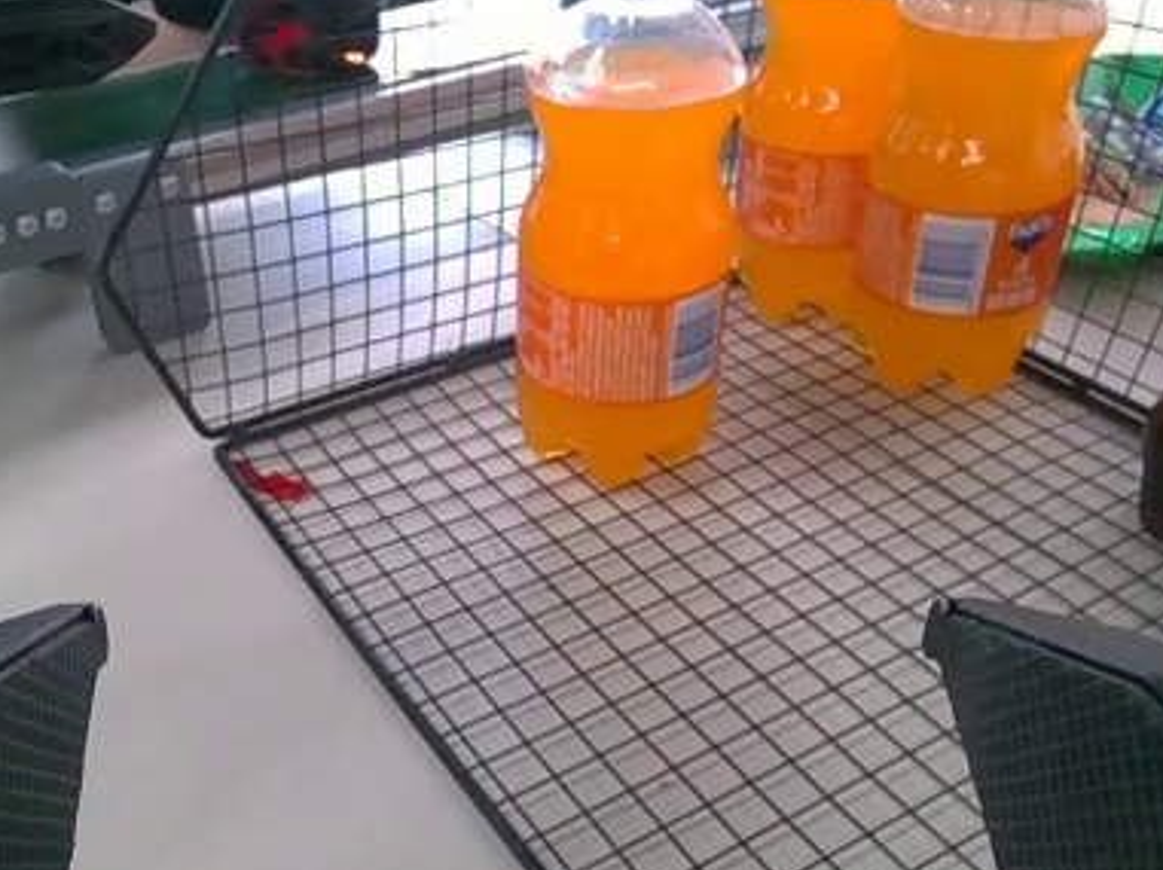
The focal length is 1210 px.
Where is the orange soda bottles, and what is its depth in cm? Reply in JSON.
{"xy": [627, 227], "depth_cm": 32.4}
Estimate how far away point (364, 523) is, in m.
0.379
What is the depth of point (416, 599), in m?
0.350
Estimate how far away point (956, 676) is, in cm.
9.8
